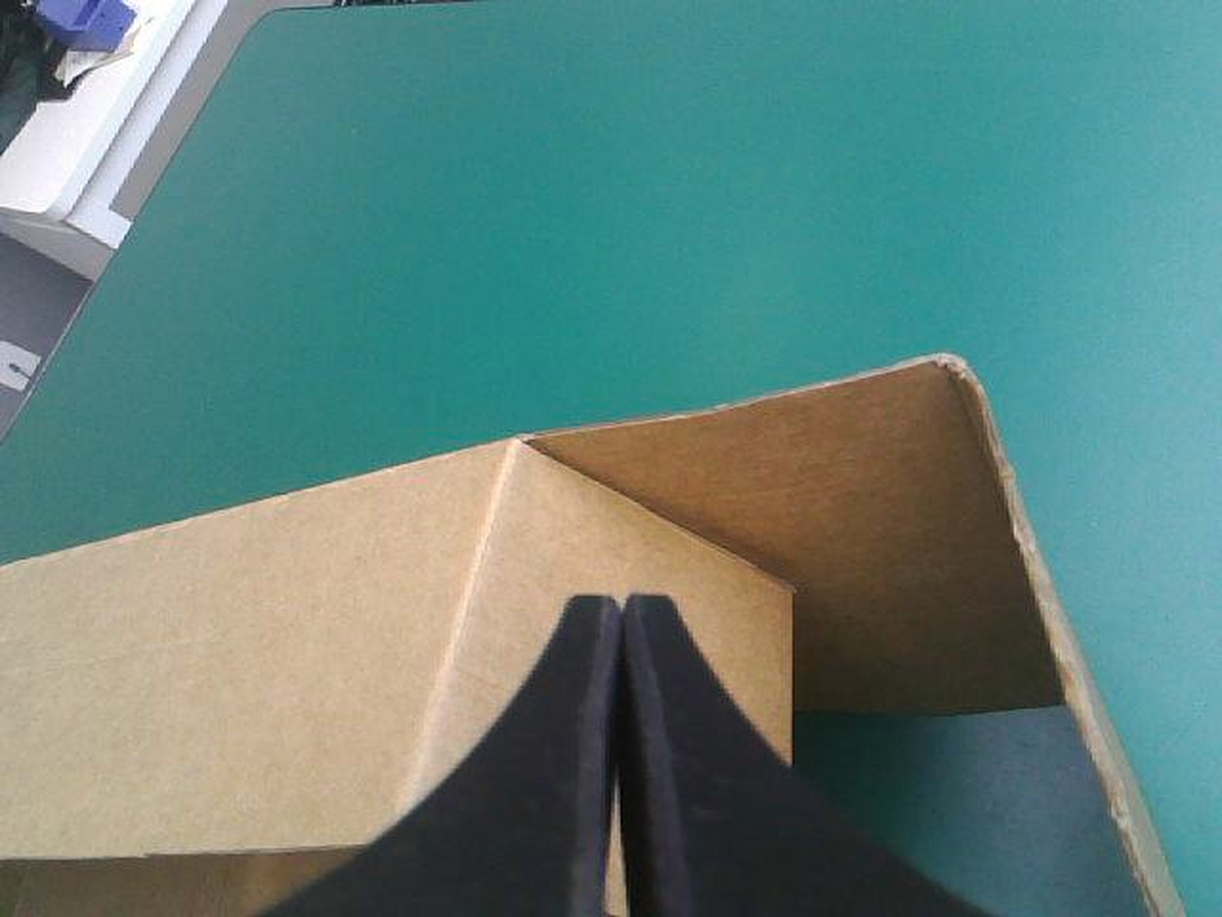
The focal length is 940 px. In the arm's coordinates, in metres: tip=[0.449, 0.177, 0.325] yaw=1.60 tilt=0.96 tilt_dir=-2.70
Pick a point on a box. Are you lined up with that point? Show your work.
Box: pixel (837, 549)
Spot straight below the gripper: (974, 826)
Error right in the image ≈ 0.000 m
Error up in the image ≈ 0.053 m
Image right, in the arm's axes = (cos(yaw), sin(yaw)) = (cos(1.60), sin(1.60)) = (-0.029, 1.000)
Image up, in the arm's axes = (-sin(yaw), cos(yaw)) = (-1.000, -0.029)
Move = error right × image right + error up × image up = 0.000 × (-0.029, 1.000) + 0.053 × (-1.000, -0.029) = (-0.053, -0.002) m
New position = tip + move = (0.449, 0.177) + (-0.053, -0.002) = (0.396, 0.175) m
Length of the move = √((-0.053)² + (-0.002)²) = 0.053 m
Lined up (within 0.02 m)? 0.053 ≥ 0.02, so no
